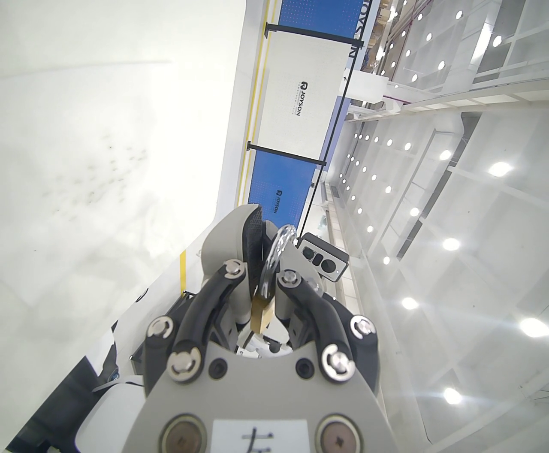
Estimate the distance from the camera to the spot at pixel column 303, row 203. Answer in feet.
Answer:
10.7
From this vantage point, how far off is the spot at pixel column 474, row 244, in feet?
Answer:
21.9
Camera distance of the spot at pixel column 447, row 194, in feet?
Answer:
25.8
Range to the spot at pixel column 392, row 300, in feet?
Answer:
28.5
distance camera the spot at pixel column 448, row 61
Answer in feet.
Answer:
25.1
